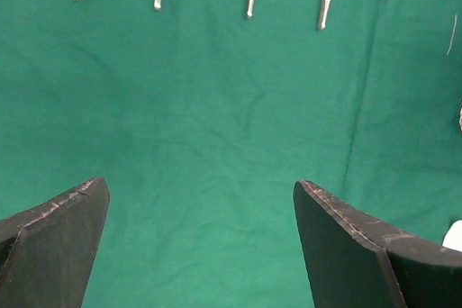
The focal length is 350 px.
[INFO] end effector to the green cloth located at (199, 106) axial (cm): 14.9
